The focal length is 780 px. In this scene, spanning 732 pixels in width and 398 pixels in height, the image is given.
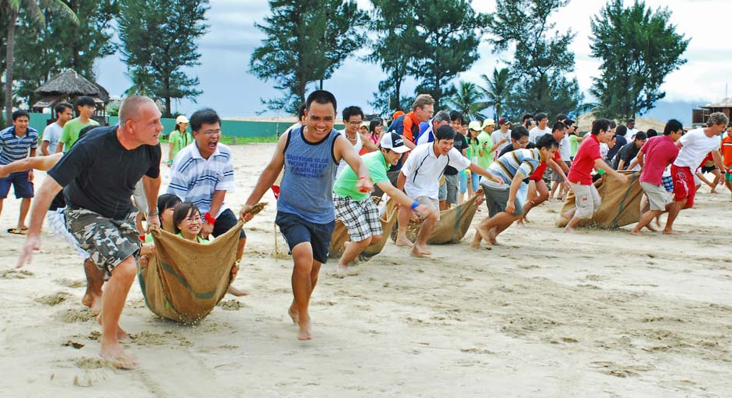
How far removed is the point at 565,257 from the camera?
31.4ft

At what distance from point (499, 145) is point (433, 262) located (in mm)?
6421

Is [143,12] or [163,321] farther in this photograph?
[143,12]

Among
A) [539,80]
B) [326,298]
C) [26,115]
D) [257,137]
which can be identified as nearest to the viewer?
[326,298]

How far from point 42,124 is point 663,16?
4198 cm

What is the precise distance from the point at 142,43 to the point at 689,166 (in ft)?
136

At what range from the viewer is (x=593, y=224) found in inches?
478

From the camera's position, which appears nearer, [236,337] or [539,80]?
[236,337]

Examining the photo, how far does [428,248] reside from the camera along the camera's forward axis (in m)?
9.81

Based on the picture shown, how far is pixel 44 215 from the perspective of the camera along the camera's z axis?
4489 mm

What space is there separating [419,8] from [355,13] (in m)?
4.49

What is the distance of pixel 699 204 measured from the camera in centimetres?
1637

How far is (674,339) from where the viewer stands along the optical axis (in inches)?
227

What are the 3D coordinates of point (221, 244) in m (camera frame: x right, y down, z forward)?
(-1.02, 0.32, 5.44)

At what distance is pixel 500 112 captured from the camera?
5618 cm

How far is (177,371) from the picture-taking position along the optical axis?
4715mm

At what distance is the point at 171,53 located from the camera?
48.2 meters

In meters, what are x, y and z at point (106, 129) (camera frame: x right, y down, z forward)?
(-1.65, -0.44, 4.95)

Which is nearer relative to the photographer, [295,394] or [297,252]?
[295,394]

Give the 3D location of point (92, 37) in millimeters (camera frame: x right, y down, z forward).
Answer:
(-15193, -9011, 43153)

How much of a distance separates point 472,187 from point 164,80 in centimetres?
3652

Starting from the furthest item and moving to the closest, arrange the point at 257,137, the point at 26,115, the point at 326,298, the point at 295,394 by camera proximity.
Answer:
the point at 257,137 > the point at 26,115 > the point at 326,298 > the point at 295,394

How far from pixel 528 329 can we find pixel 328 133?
216cm
